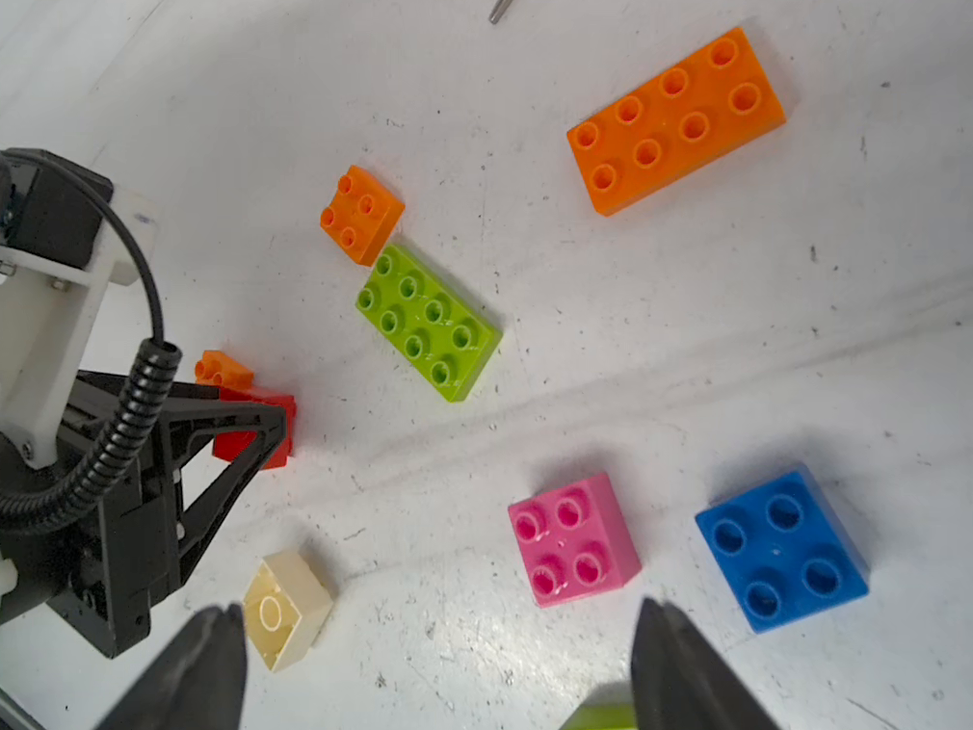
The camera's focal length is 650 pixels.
Tool tip moves 6 in along its heading. Still short of the pink square plastic brick at (569, 523) afterwards?
A. No
B. Yes
A
Lateral offset, tool tip to the pink square plastic brick at (569, 523)?
A. left 1.6 in
B. right 1.6 in
B
